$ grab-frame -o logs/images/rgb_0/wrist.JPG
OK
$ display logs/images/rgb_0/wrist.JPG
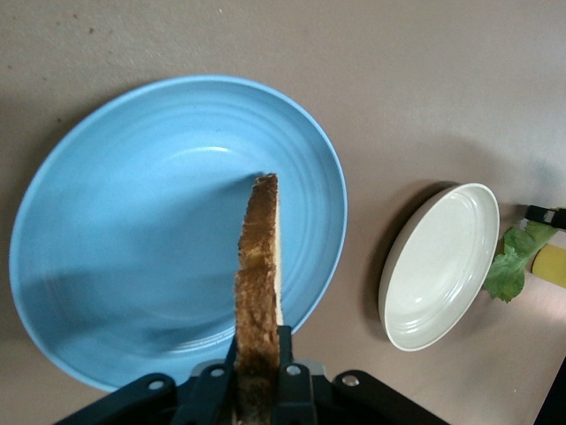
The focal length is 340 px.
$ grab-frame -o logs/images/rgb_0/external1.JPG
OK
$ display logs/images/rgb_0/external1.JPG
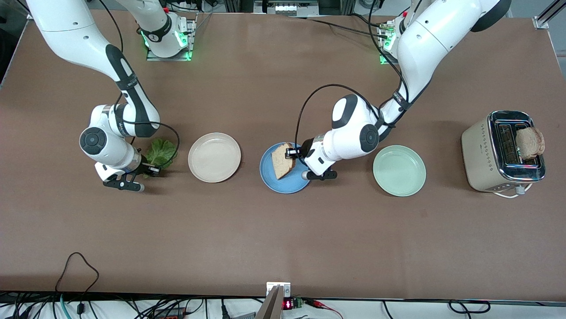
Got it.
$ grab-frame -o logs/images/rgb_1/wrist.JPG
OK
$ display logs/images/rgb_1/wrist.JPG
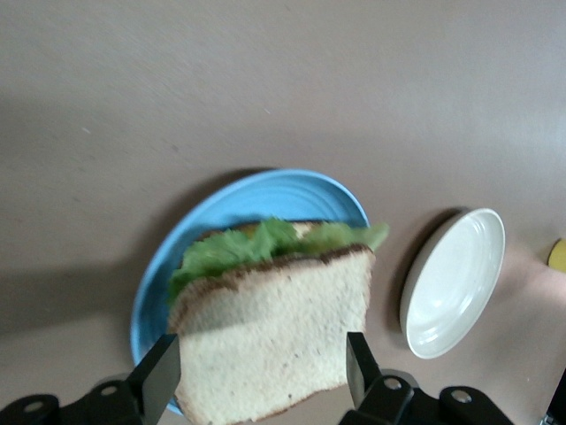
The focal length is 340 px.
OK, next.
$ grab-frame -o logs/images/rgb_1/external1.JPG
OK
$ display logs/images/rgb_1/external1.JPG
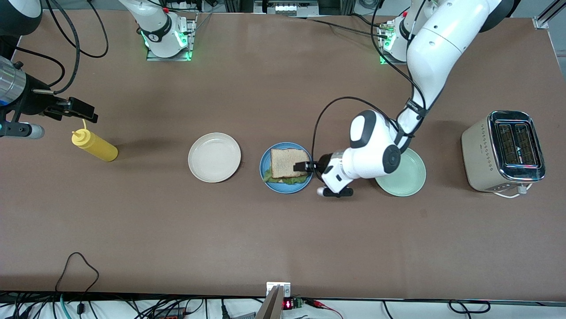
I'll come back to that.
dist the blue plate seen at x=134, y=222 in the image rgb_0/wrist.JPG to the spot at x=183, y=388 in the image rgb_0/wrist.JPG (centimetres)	11
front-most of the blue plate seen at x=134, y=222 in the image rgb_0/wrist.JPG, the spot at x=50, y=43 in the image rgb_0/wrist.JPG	spot at x=50, y=43 in the image rgb_0/wrist.JPG
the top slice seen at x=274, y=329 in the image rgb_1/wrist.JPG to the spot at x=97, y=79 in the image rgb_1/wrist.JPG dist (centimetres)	16
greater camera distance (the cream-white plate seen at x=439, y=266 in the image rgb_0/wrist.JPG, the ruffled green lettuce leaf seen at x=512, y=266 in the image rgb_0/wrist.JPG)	ruffled green lettuce leaf
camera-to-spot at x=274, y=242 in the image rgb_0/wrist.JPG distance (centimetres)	14
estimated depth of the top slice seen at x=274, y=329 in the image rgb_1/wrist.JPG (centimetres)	19
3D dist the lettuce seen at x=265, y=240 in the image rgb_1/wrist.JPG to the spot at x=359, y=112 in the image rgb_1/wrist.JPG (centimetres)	14
